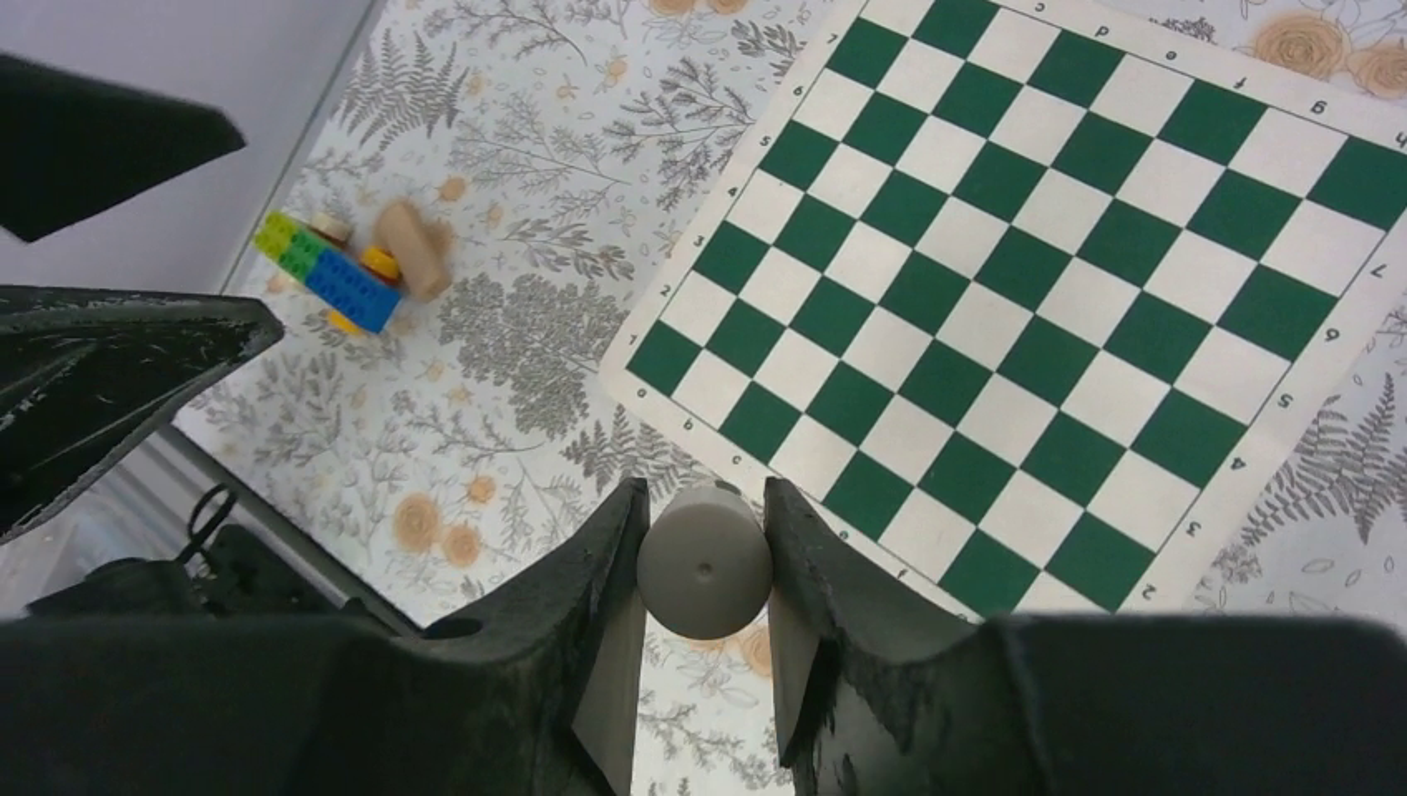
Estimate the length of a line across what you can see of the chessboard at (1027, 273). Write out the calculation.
Actual size ≈ 33.2 cm
Edges: (768, 108), (1292, 443)
Size in the image = √((1292 - 768)² + (443 - 108)²) = 622 px
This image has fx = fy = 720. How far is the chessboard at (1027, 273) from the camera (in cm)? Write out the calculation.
Depth = focal length · actual size / size in the image = 720 · 33.2 / 622 = 38.4 cm
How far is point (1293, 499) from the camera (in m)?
0.331
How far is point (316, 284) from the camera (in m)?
0.483
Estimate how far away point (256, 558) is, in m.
0.510
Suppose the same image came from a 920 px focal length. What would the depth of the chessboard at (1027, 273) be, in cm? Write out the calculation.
Depth = focal length · actual size / size in the image = 920 · 33.2 / 622 = 49.1 cm
